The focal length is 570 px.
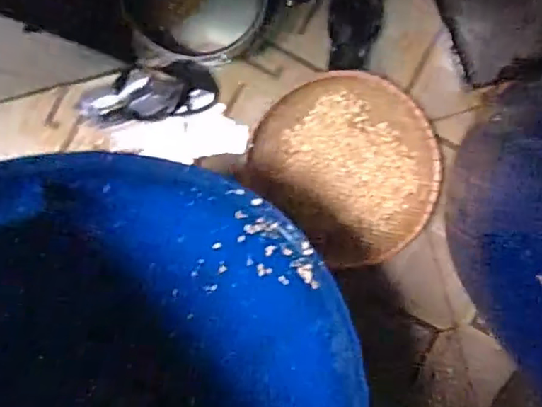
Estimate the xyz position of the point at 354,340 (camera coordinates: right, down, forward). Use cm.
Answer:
(11.0, 17.4, 72.9)

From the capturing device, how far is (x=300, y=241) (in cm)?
79.3

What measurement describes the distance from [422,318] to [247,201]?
49.6cm

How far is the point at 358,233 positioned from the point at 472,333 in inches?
11.40

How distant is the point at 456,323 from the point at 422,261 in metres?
0.135

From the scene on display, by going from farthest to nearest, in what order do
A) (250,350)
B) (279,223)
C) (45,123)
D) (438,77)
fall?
(45,123)
(438,77)
(250,350)
(279,223)

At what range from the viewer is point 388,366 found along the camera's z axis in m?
1.127

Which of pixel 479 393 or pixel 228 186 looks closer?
pixel 228 186

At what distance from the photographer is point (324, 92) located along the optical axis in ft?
3.427

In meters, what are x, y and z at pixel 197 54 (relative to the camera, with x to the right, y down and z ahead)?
(-0.136, -0.287, 1.093)

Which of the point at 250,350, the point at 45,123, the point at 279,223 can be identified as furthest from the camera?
the point at 45,123

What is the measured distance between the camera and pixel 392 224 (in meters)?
1.076

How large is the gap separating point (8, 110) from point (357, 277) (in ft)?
2.459

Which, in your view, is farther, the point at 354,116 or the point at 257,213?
the point at 354,116

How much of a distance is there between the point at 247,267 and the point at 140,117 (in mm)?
417

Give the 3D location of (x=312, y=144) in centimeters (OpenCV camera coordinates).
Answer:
(8.2, -11.5, 107.4)

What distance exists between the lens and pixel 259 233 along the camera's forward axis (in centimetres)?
84.1

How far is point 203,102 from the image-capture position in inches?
44.08

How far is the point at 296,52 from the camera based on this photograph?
3.542 feet

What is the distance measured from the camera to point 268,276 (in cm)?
87.5

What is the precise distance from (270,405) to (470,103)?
626 mm

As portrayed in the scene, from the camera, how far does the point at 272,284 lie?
2.867ft
